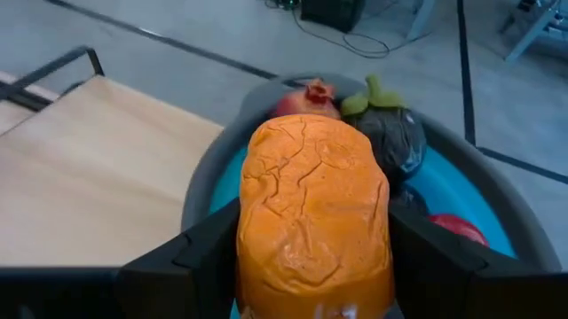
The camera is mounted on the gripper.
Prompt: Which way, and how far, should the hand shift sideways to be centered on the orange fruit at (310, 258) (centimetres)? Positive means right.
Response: -0.4

